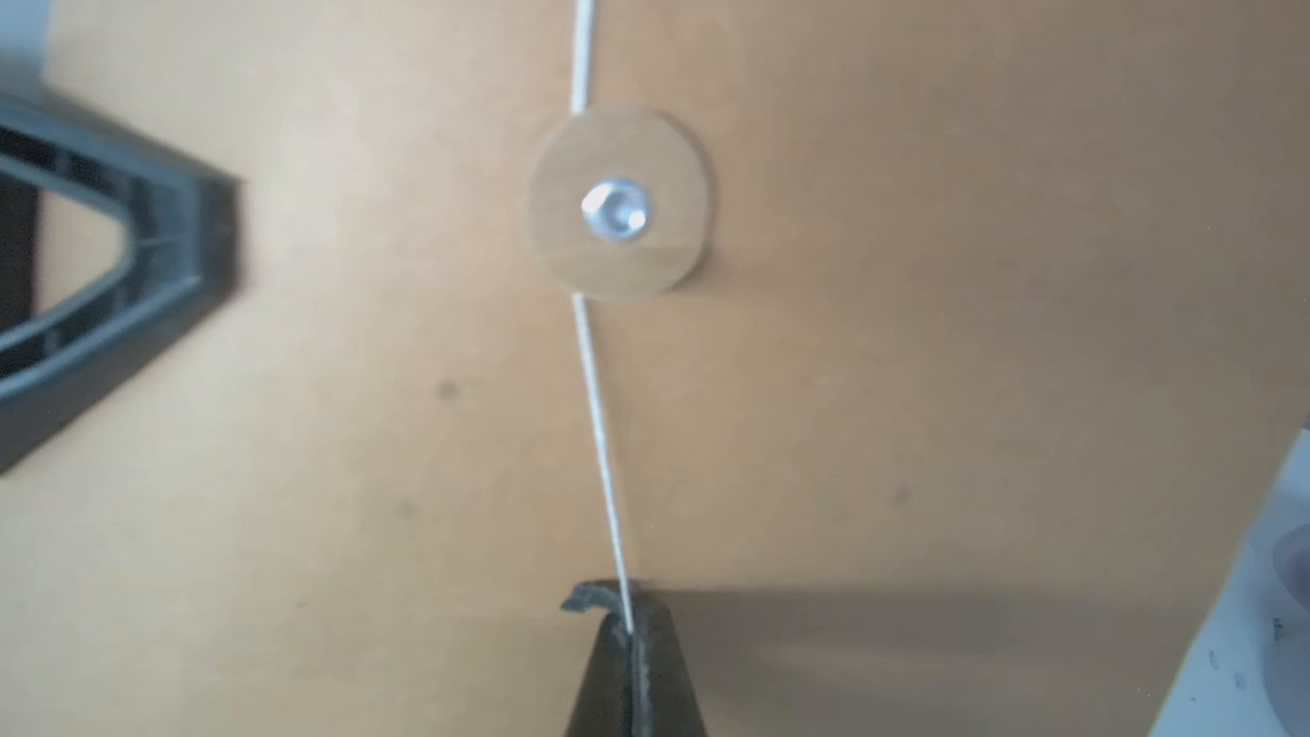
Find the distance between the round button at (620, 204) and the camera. ~7.8 centimeters
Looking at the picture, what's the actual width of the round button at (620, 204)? ~1.0 centimeters
